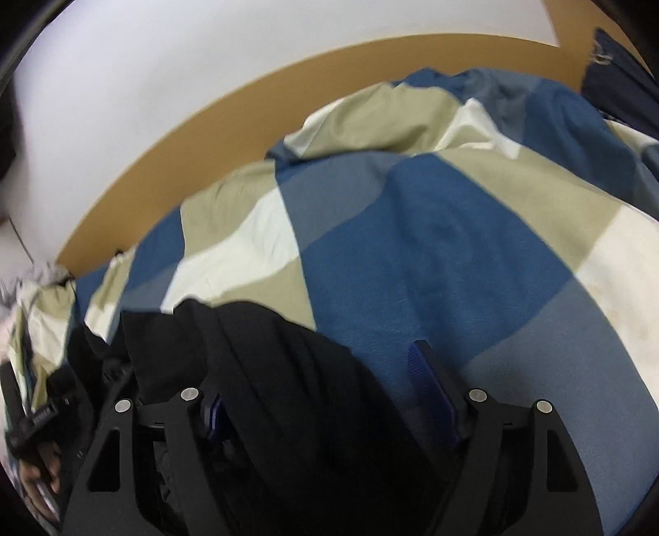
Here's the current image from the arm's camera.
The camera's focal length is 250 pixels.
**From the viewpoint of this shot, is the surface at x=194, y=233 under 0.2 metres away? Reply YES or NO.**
NO

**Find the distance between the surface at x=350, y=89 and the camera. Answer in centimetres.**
37.1 centimetres

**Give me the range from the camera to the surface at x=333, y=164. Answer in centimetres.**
30.4 centimetres

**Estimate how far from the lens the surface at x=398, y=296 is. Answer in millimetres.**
157 millimetres

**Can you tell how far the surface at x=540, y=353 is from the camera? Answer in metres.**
0.089 metres

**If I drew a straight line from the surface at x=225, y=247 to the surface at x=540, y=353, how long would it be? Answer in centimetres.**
31.5 centimetres

